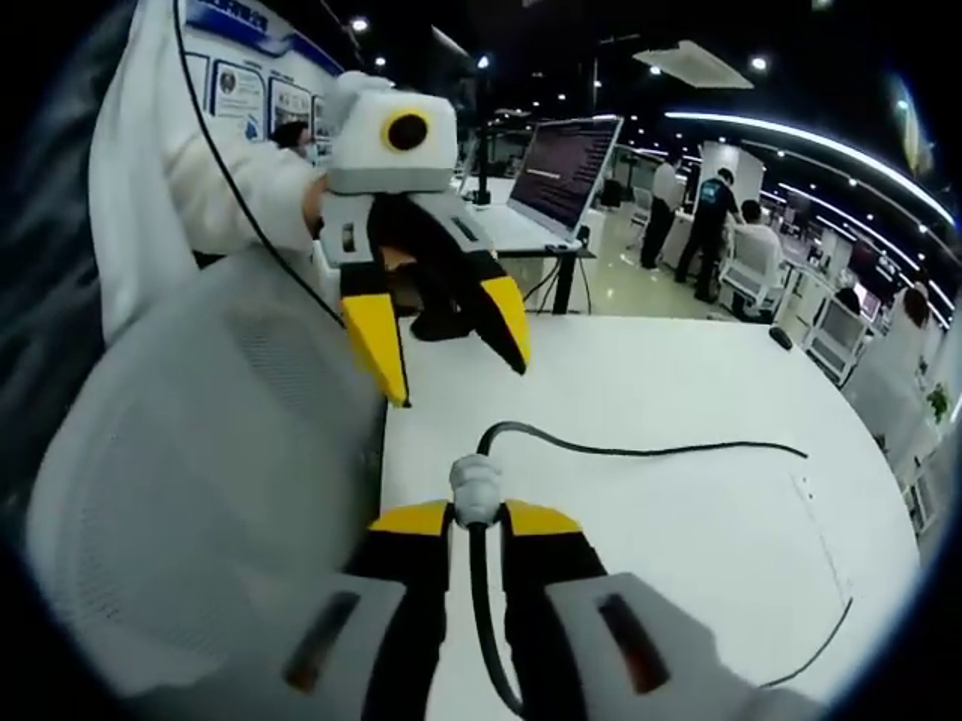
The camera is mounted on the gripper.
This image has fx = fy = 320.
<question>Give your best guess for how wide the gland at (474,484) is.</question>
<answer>Looks like 0.8 inches.</answer>
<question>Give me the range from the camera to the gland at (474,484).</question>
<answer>Roughly 4.8 inches from the viewpoint.</answer>
